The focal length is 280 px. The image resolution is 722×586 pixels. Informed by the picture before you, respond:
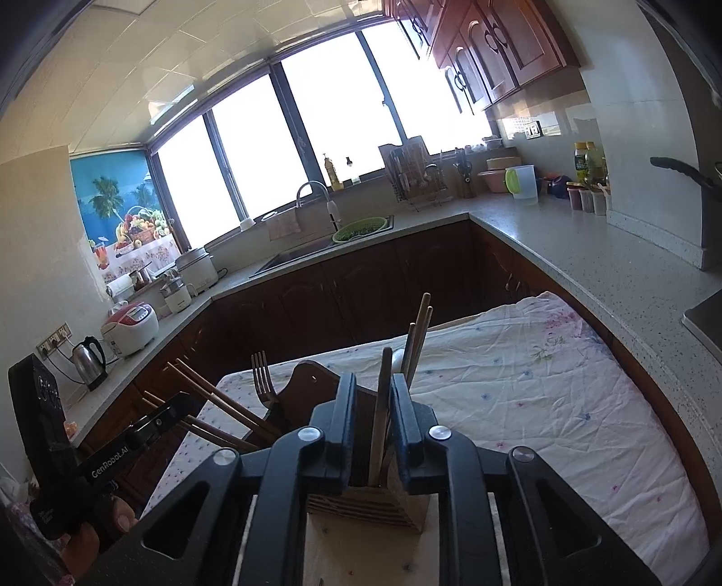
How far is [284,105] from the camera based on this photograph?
1.53 meters

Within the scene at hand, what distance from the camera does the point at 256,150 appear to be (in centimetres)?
171.4

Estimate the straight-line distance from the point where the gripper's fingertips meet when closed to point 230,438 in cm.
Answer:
16.2

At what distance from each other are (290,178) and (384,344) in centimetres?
173.7

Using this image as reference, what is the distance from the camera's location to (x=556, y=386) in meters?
0.30

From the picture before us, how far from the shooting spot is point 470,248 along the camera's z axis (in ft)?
3.86

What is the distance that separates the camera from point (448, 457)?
0.07m

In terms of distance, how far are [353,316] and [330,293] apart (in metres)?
0.16

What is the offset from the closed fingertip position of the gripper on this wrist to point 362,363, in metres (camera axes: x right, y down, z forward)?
(-0.010, 0.061, 0.371)

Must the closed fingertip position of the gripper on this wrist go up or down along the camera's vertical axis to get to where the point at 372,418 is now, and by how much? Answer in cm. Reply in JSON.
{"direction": "down", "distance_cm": 5.0}

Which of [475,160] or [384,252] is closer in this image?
[384,252]

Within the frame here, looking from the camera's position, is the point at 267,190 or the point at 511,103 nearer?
the point at 511,103

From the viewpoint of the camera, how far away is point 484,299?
4.150 feet

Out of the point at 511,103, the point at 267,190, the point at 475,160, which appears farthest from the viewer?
the point at 267,190

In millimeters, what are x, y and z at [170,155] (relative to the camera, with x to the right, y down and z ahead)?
(-1720, -1350, 1698)

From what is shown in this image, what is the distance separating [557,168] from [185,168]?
8.646 ft

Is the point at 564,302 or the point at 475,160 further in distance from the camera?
the point at 475,160

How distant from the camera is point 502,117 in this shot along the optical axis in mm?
1340

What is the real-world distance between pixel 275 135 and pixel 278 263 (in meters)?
0.99

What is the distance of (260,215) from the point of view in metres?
1.93

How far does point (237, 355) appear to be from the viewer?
153.2 cm

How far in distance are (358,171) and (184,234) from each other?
1.61 meters

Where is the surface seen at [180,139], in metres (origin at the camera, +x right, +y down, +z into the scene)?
(-1.597, -1.460, 1.634)

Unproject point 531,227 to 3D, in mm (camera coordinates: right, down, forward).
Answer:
(488, -244, 695)

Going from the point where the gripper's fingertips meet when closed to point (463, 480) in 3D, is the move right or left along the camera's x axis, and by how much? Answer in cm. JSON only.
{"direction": "right", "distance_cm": 2.3}

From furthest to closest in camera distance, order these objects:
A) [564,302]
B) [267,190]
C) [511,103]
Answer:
[267,190]
[511,103]
[564,302]

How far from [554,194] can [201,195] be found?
2426 mm
